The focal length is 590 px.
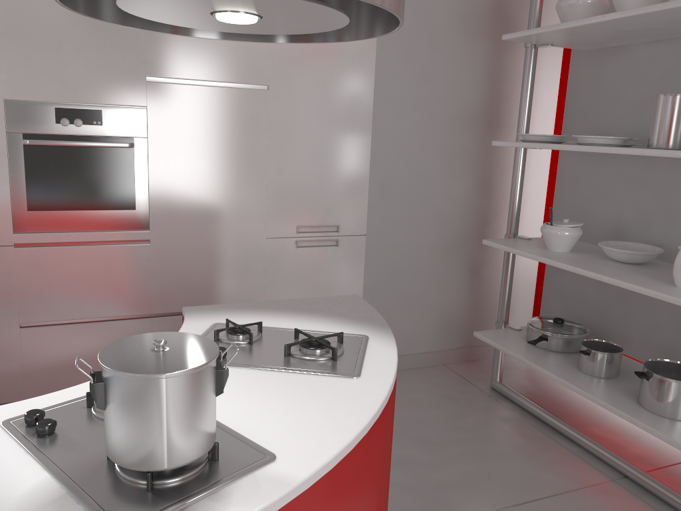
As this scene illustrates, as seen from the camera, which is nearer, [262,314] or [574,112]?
[262,314]

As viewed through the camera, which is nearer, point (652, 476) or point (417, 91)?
point (652, 476)

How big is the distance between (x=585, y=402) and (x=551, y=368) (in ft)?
2.63

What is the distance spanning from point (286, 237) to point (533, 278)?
178cm

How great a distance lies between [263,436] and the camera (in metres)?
1.11

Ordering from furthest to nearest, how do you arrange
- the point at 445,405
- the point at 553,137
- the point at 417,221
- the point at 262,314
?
the point at 417,221 > the point at 445,405 > the point at 553,137 > the point at 262,314

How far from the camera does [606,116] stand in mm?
3045

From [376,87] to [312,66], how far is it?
15.1 inches

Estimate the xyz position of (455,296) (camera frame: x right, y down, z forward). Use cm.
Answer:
(73, 26, 376)

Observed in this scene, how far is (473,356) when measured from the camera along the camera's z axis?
3901mm

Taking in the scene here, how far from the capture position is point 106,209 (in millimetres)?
2845

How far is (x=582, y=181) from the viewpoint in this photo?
3210 mm

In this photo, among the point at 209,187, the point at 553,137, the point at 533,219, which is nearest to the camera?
the point at 553,137

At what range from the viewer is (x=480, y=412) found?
3.17 meters

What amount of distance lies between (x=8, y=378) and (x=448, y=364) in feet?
8.18

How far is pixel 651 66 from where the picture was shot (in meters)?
2.79

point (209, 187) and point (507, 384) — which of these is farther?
point (507, 384)

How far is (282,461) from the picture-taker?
3.37 ft

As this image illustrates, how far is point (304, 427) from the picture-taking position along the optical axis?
1.15 m

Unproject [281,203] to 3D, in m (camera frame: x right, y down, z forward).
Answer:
(-0.32, -0.28, 3.18)

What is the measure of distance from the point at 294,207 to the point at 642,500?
212cm

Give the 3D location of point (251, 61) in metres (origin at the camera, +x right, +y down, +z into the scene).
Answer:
(-0.45, -0.97, 2.96)

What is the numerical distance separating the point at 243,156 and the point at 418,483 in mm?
1785
